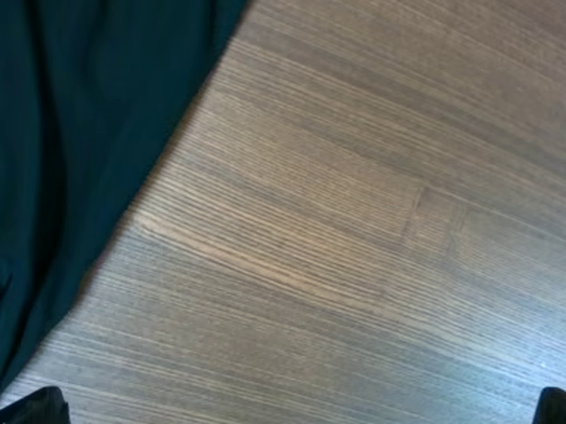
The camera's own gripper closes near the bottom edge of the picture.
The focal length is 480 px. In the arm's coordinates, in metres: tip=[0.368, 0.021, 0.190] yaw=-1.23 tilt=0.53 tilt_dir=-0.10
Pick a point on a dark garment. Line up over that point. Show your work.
Dark garment: at (16, 80)
Spot straight below the gripper: (223, 303)
Offset right in the picture ≈ -0.112 m
Offset up in the picture ≈ 0.122 m
Picture right, in the arm's axes = (cos(yaw), sin(yaw)) = (cos(-1.23), sin(-1.23)) = (0.334, -0.942)
Picture up, in the arm's axes = (-sin(yaw), cos(yaw)) = (0.942, 0.334)
Move = offset right * picture right + offset up * picture up = -0.112 * (0.334, -0.942) + 0.122 * (0.942, 0.334) = (0.078, 0.146) m
Target = tip + move = (0.368, 0.021) + (0.078, 0.146) = (0.446, 0.167) m
Length of the move = sqrt(0.078^2 + 0.146^2) = 0.166 m
Already lined up (within 0.02 m)? 0.166 >= 0.02, so no
